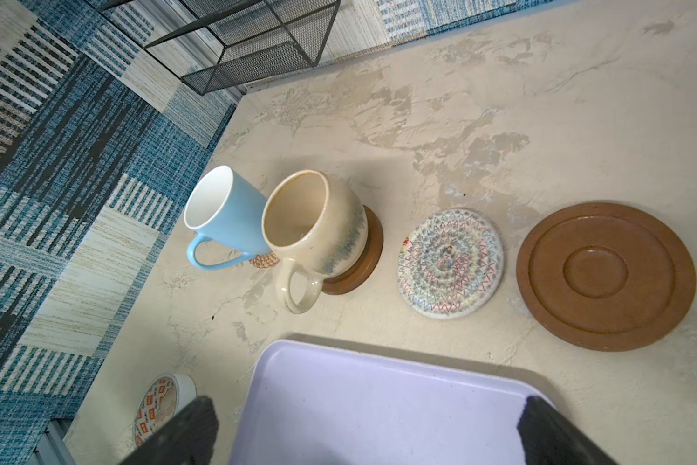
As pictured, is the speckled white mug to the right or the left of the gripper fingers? Left.
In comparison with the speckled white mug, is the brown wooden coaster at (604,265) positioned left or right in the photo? Right.
